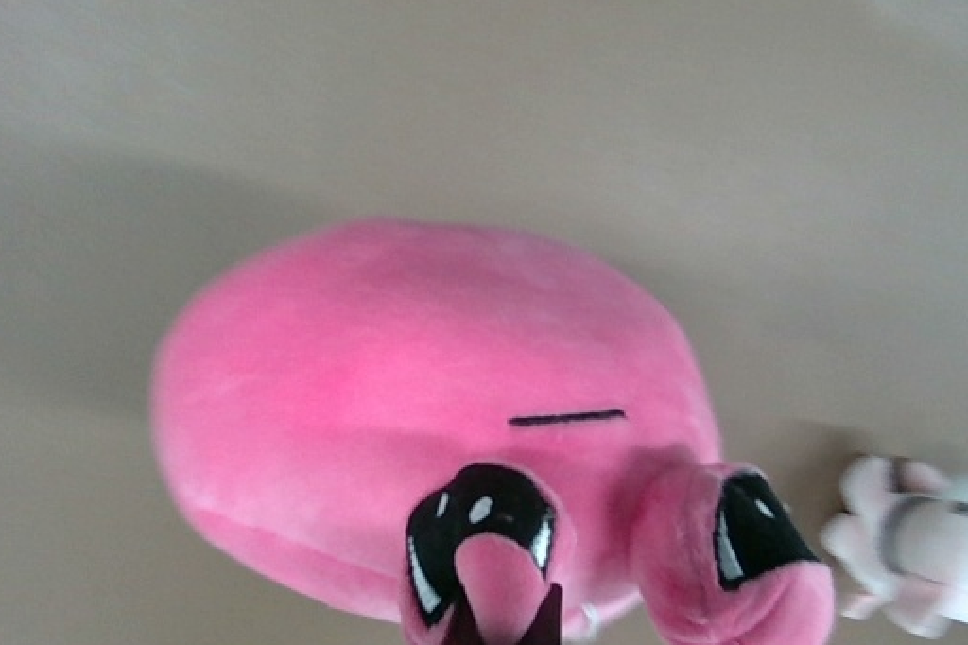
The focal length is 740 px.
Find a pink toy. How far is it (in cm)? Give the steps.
Position in the image: (411, 415)
Endpoints: (155, 418), (754, 470)
Size in the image = √((754 − 155)² + (470 − 418)²) = 601 px
True size ≈ 16.1 cm
Distance = focal length × true size ÷ size in the image = 740 × 16.1 ÷ 601 = 19.8 cm
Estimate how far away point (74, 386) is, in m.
0.453
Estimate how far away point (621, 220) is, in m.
0.518
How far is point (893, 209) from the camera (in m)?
0.576
